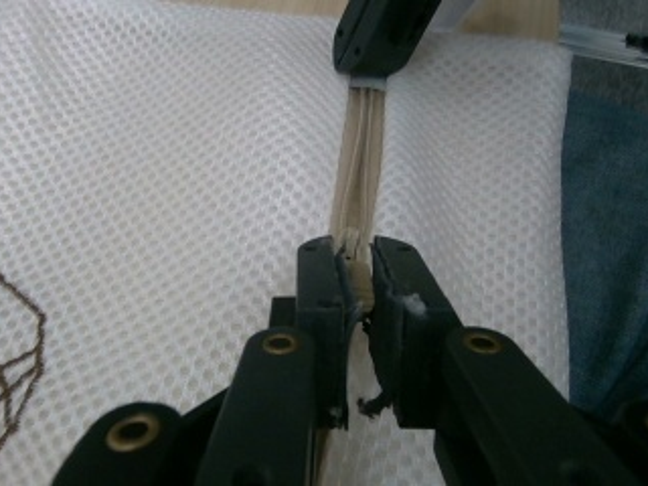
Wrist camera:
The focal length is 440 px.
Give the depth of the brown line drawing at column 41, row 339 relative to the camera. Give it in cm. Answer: The depth is 12.6 centimetres.
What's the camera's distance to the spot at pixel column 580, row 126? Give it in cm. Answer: Around 20.4 centimetres.
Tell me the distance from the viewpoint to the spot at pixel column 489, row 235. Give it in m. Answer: The camera is 0.141 metres from the spot at pixel column 489, row 235.
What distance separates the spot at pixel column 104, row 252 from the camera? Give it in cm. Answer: 13.8 centimetres.
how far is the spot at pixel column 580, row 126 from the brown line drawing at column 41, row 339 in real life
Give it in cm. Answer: I'd say 23.0 centimetres.
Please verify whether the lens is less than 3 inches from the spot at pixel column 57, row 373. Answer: nope
